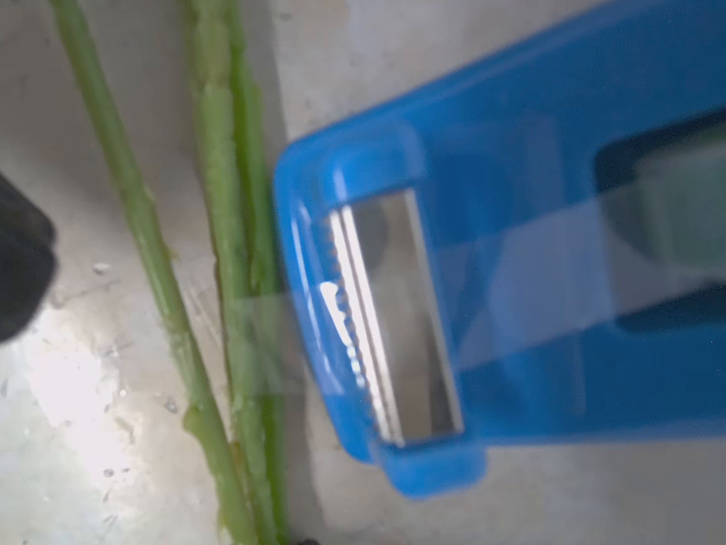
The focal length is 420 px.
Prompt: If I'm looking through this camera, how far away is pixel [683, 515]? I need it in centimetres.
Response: About 10.1 centimetres.

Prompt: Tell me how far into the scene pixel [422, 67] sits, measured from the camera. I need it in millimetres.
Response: About 83 millimetres from the camera.

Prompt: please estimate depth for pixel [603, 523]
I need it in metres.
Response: Roughly 0.098 metres.

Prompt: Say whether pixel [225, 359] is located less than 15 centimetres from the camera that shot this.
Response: Yes

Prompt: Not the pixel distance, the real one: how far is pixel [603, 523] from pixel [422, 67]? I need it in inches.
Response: approx 3.7 inches

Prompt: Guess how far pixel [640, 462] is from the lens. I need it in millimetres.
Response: 98 millimetres or so.

